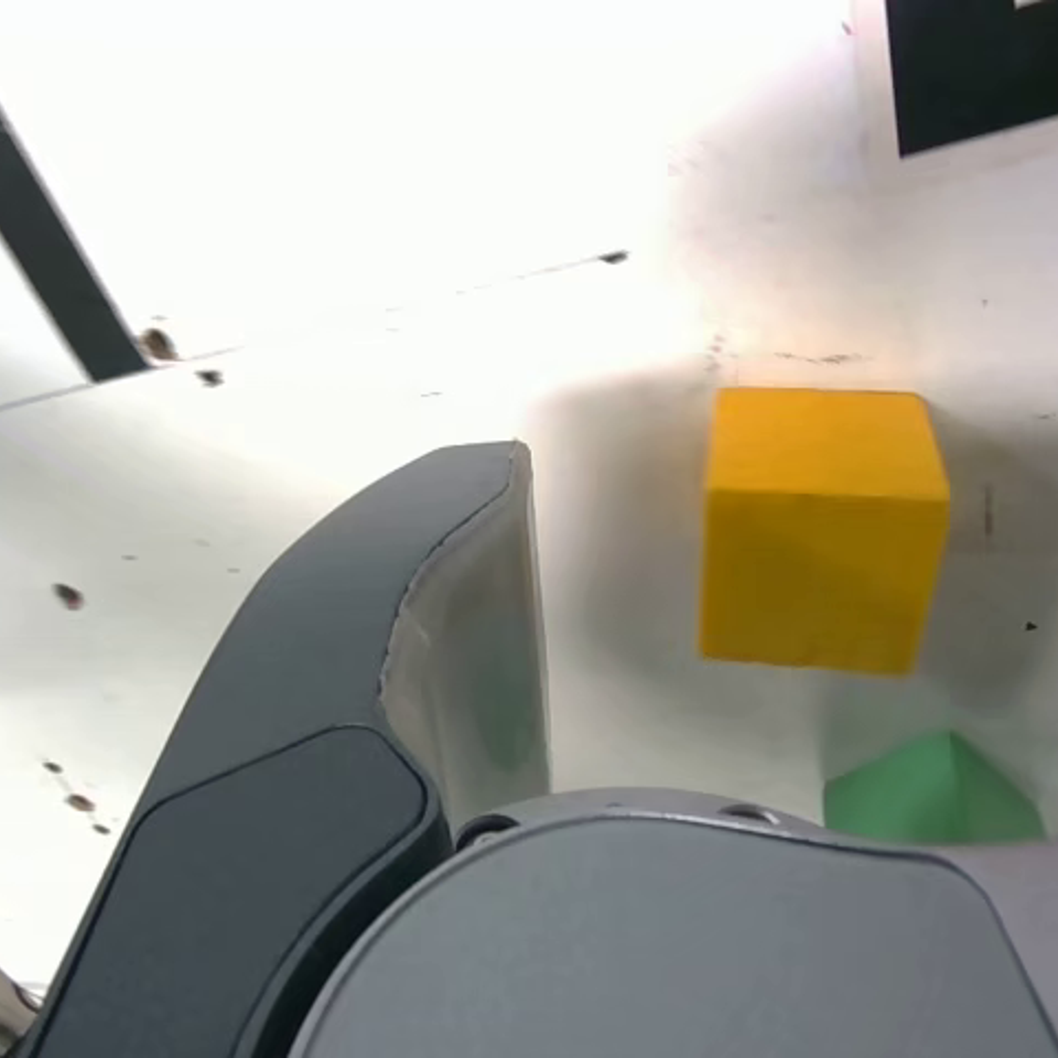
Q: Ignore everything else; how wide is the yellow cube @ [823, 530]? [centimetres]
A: Around 3.9 cm, I'd say.
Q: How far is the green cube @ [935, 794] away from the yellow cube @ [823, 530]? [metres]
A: That's roughly 0.105 m.
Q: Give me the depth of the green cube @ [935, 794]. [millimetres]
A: I'd say 209 mm.
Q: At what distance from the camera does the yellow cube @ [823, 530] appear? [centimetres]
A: Roughly 14.3 cm.
